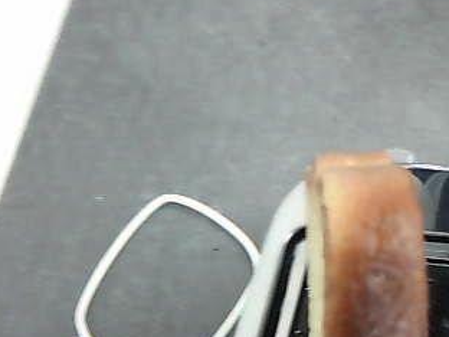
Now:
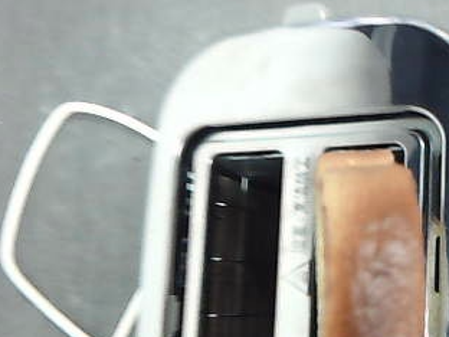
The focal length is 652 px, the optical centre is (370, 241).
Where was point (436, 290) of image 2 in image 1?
out of view
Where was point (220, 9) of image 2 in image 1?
[312, 140]
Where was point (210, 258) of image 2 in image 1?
[294, 331]
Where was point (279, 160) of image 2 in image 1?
hidden
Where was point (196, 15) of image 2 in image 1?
[291, 141]
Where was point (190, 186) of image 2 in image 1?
[289, 270]
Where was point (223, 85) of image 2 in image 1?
hidden
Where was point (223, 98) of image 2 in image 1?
hidden
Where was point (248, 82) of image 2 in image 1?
hidden
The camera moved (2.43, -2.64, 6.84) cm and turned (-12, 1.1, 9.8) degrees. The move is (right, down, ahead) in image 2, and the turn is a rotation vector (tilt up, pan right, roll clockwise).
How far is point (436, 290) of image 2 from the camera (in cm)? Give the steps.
Same point in image 1: out of view, so can't triangulate
Depth ≈ 24.1 cm
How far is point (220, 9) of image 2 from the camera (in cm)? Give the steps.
Same point in image 1: (312, 140)
Lens distortion: small
With the camera's turn undone = (312, 140) rotated by (12, -1.1, -9.8) degrees = (266, 7)
Parallax in x = 266 − 220 = 46 px
Pixels from centre = 266 − 370 = -104 px
Depth = (focal length × move right − pixels from centre × move ahead) ÷ parallax = (652 × 2.43 − (-104) × 6.84) ÷ 46 = (1584.36 − (-711.36)) ÷ 46 = 2295.72 ÷ 46 = 49.9 cm
